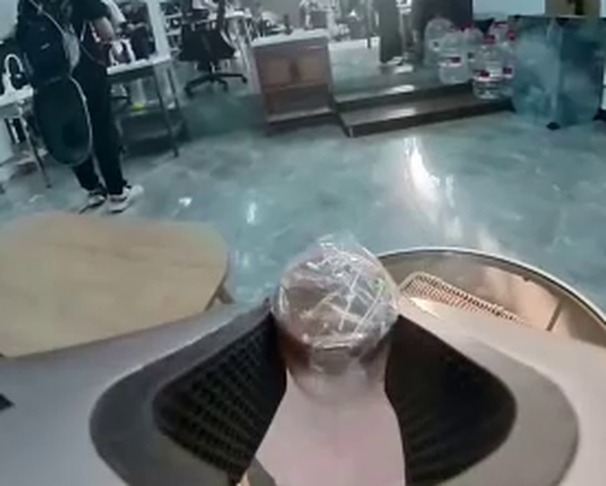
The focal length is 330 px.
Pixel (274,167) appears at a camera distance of 8 feet.
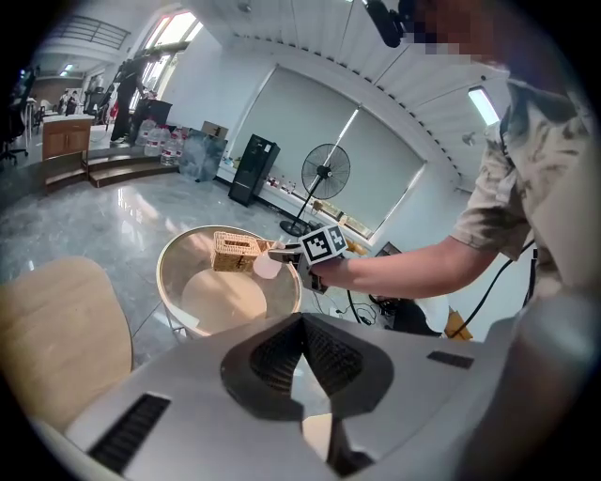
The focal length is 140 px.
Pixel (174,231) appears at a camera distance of 4 feet.
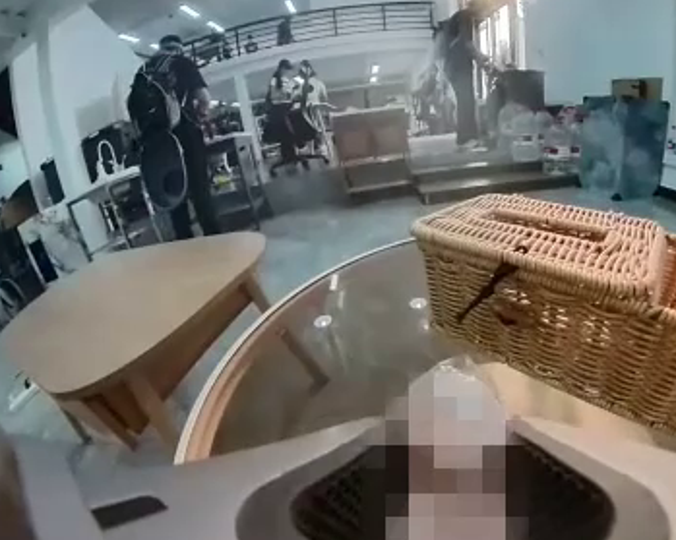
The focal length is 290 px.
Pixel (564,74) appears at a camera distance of 8 feet.
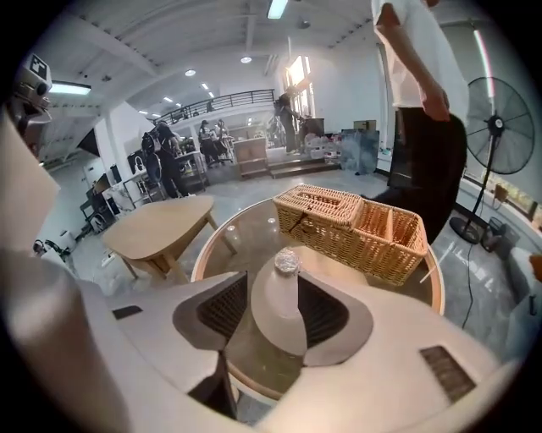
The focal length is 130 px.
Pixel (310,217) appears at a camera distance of 1 foot.
